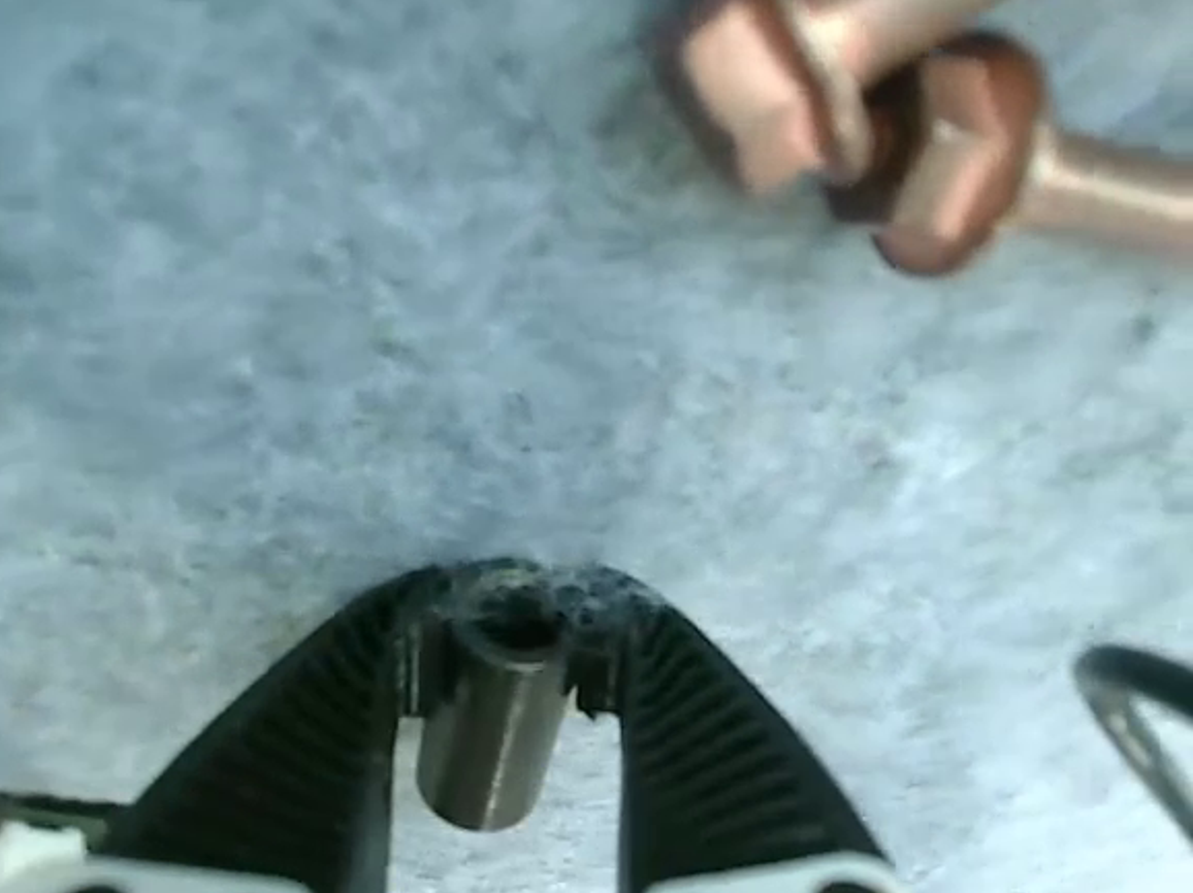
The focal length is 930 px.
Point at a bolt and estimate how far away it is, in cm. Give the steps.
Position in the image: (975, 161)
Opposite edges: (999, 36), (1013, 227)
Apparent size = sqrt((1013 - 999)^2 + (227 - 36)^2) = 192 px
True size ≈ 1.5 cm
Depth = focal length * true size / apparent size = 930 * 1.5 / 192 = 7.3 cm
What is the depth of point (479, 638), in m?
0.107
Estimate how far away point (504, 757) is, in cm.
11.3
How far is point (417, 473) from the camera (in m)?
0.101
